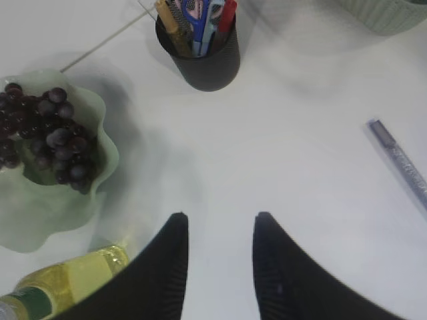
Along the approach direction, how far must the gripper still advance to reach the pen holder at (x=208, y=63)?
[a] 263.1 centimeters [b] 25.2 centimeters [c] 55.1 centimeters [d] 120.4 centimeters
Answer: [b]
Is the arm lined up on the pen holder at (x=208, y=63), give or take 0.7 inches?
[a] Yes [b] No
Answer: [b]
